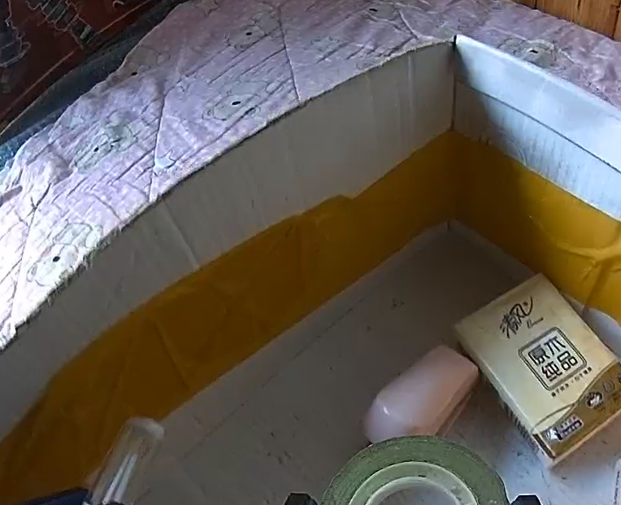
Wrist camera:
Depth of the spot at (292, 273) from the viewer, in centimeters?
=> 21.0 centimeters
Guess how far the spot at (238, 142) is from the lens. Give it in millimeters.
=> 157 millimeters
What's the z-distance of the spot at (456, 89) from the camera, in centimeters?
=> 20.0 centimeters
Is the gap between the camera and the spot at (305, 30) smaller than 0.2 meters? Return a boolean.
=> False
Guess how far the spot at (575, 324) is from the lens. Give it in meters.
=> 0.196 meters
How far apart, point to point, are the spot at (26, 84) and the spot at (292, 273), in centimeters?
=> 54.0 centimeters
